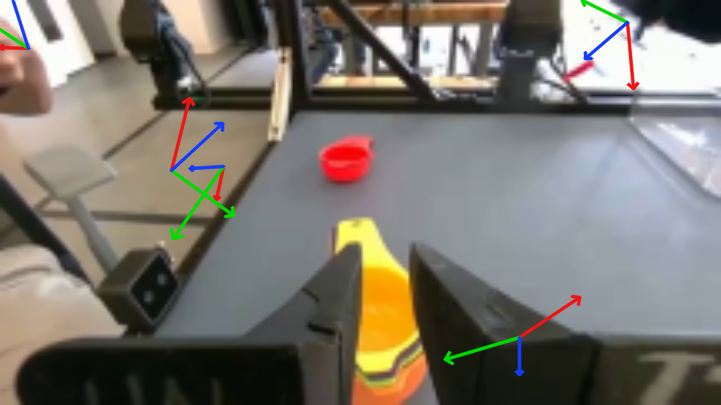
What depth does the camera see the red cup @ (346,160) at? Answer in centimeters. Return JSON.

{"answer_cm": 47.0}

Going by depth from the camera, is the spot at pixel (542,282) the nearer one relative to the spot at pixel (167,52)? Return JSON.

{"answer": true}

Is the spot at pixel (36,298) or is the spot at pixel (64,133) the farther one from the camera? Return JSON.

{"answer": "spot at pixel (64,133)"}

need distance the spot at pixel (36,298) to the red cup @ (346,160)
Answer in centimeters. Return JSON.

{"answer_cm": 54.7}

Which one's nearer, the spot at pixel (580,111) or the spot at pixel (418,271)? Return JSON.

{"answer": "spot at pixel (418,271)"}

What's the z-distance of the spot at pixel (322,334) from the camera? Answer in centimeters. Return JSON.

{"answer_cm": 6.0}

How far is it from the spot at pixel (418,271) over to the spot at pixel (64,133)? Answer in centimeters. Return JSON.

{"answer_cm": 317.4}

